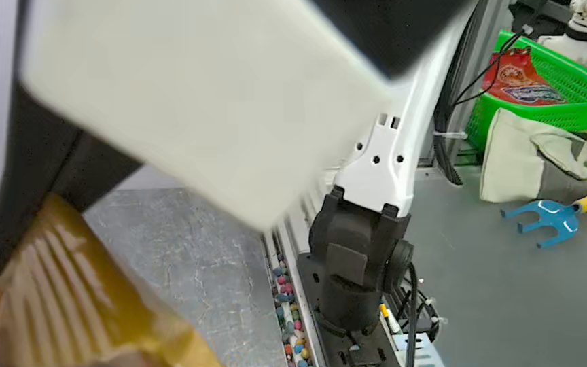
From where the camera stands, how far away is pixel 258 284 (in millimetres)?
531

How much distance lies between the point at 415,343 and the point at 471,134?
1.499ft

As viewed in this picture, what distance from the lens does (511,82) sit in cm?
95.9

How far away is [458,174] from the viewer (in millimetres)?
786

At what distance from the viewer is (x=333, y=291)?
45.0 centimetres

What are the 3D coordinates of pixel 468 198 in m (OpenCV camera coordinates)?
(0.258, 0.028, 0.726)

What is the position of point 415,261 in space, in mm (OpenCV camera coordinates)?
(152, 98, 595)

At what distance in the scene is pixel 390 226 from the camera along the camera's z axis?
15.06 inches

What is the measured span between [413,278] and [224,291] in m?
0.208

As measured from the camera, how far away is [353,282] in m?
0.422

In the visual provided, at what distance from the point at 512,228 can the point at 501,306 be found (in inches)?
6.39

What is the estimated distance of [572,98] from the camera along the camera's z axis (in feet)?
3.154

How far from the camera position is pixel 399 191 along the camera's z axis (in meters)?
0.374

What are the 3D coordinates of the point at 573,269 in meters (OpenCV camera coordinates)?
(0.351, 0.108, 0.613)

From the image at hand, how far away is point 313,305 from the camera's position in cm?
49.6
